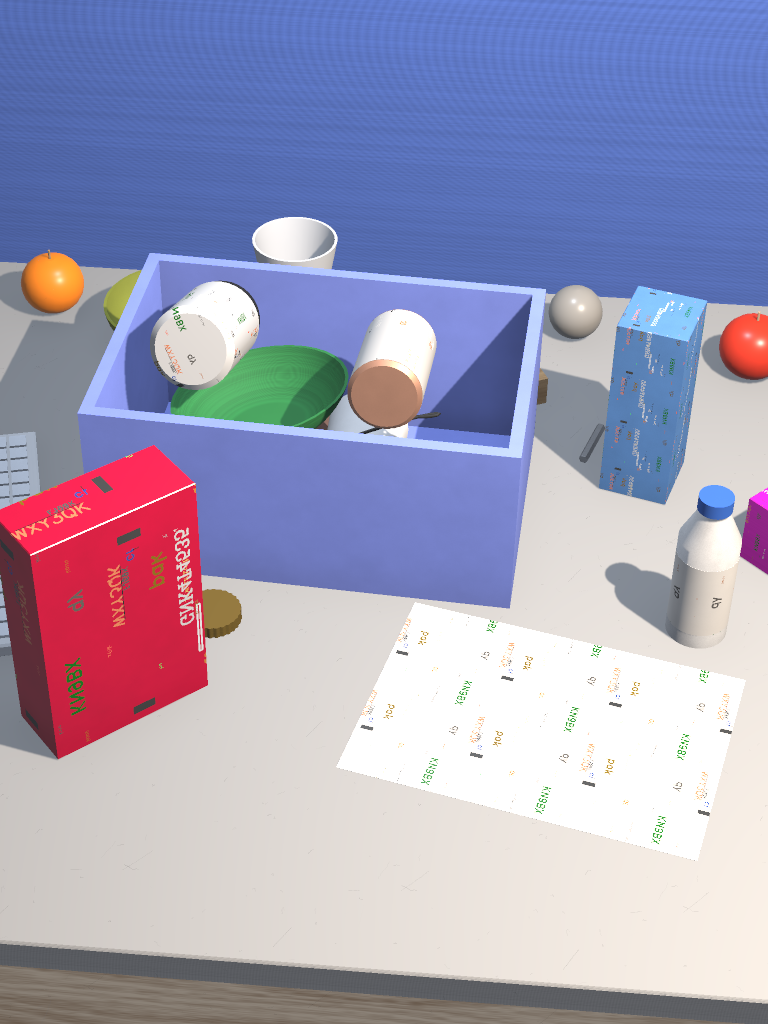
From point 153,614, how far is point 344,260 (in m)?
0.979

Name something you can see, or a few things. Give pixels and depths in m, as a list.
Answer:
- cap [220, 613]: 1.674 m
- ball [575, 312]: 1.988 m

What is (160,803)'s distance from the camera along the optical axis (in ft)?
4.985

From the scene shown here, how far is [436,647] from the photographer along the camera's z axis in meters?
1.661

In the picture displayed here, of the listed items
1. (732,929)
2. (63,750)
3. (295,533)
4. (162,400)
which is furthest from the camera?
(162,400)

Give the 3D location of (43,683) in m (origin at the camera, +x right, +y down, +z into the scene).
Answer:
(-0.268, 0.135, 1.506)

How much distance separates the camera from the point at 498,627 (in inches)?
66.22

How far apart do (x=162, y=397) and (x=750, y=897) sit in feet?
2.558

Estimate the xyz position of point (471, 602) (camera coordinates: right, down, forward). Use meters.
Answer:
(0.078, 0.081, 1.703)

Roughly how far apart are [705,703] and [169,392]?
63.9 cm

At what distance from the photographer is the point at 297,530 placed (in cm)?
167.9

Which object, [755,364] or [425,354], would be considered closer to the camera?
[425,354]

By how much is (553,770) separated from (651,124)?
98.8cm

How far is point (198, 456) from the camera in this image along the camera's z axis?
5.388 ft

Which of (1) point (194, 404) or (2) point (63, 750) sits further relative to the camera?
(1) point (194, 404)

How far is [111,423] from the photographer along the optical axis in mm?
1633

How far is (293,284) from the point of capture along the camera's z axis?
1.815 metres

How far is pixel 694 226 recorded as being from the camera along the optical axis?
2341 millimetres
